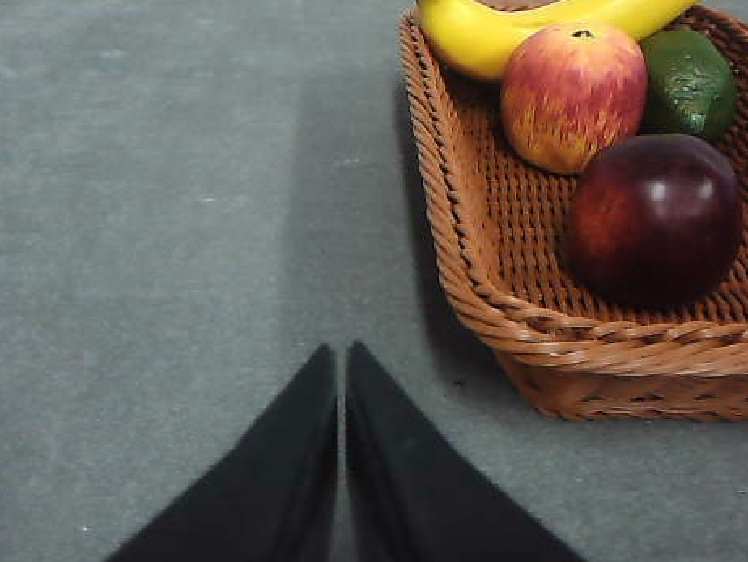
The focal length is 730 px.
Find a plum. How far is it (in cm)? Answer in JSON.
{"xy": [656, 217], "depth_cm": 26.8}
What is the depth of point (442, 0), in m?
0.381
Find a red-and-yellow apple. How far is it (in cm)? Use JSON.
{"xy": [573, 94], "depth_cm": 34.0}
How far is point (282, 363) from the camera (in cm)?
27.7
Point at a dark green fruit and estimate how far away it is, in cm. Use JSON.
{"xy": [690, 83], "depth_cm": 36.4}
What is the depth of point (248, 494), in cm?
7.8
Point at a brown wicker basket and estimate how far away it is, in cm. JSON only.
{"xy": [459, 204], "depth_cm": 25.9}
